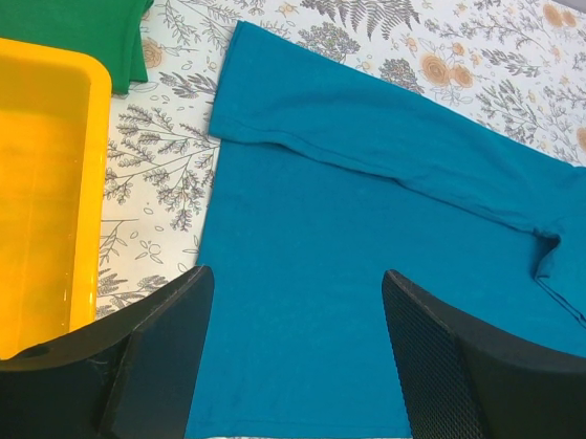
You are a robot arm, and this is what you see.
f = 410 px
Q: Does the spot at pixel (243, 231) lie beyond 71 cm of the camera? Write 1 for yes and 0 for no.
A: 0
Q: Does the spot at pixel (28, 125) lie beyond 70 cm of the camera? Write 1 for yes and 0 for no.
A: 0
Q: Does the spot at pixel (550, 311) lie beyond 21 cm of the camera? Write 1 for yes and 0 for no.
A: 1
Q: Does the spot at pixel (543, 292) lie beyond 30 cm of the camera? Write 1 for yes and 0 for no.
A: 1
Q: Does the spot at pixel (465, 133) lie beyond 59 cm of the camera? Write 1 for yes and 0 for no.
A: 0
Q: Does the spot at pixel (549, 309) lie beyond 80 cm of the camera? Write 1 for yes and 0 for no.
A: 0
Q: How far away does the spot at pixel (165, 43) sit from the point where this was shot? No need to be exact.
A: Around 35 cm
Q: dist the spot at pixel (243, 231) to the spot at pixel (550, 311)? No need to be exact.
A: Around 35 cm
